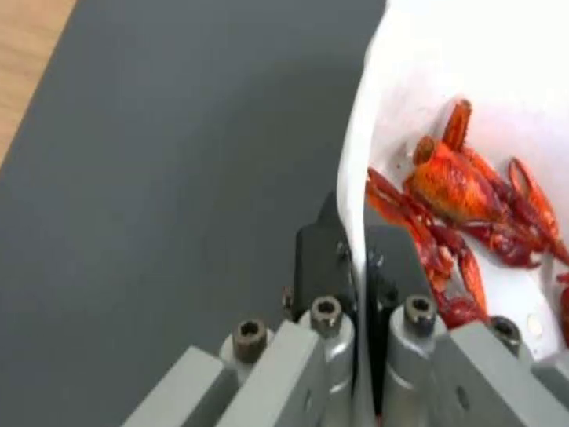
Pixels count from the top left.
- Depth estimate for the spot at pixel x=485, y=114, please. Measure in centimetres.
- Roughly 19.6 cm.
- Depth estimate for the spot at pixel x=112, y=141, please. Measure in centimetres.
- Roughly 20.1 cm.
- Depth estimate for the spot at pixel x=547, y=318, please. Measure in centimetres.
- Roughly 20.1 cm.
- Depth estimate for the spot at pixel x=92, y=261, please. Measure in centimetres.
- Roughly 17.9 cm.
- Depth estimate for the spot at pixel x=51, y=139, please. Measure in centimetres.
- Roughly 19.4 cm.
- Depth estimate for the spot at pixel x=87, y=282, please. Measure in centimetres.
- Roughly 17.6 cm.
